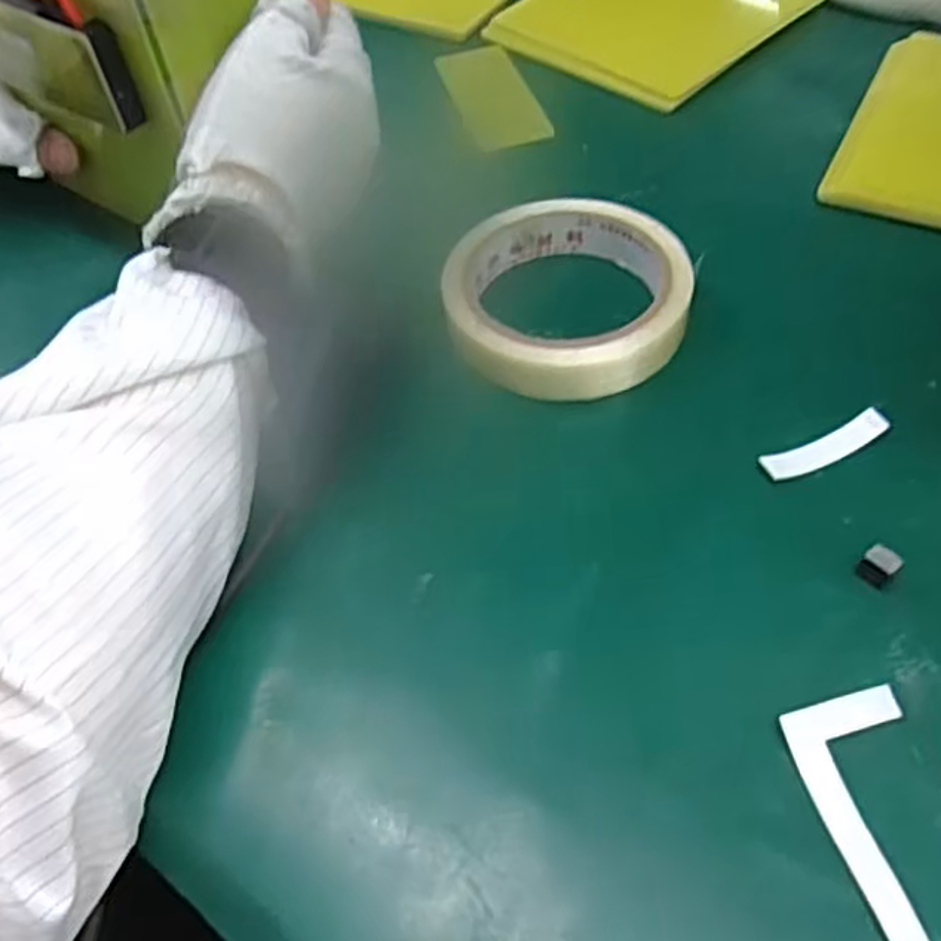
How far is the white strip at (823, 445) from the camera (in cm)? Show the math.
Edges: (765, 474), (887, 419)
Actual span ≈ 4.8 cm
Span in pixels = sqrt((887 - 765)^2 + (474 - 419)^2) = 134 px
Focal length ≈ 900 px
Depth = focal length * actual span / span in pixels = 900 * 4.8 / 134 = 32.2 cm
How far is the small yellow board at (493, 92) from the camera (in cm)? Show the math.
Edges: (473, 48), (517, 147)
Actual span ≈ 5.8 cm
Span in pixels = sqrt((517 - 473)^2 + (147 - 48)^2) = 108 px
Depth = focal length * actual span / span in pixels = 900 * 5.8 / 108 = 48.3 cm
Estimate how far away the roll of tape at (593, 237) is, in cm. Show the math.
Edges: (440, 292), (693, 292)
Actual span ≈ 10.2 cm
Span in pixels = 693 - 440 = 253 px
Depth = focal length * actual span / span in pixels = 900 * 10.2 / 253 = 36.3 cm
